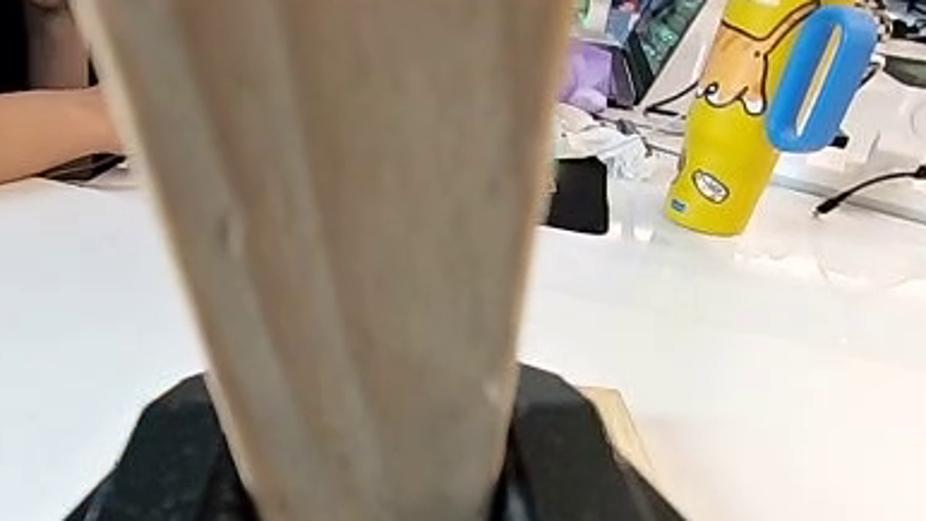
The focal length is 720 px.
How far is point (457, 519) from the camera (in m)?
0.068
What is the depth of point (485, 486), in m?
0.066
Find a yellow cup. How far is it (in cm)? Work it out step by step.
Location: (756, 106)
Edge pixels: (706, 71), (840, 118)
Apparent span = √((840 - 706)² + (118 - 71)²) = 142 px
Physical span ≈ 10.2 cm
Depth = focal length × physical span / apparent span = 720 × 10.2 / 142 = 51.7 cm
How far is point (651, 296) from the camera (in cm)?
49.9
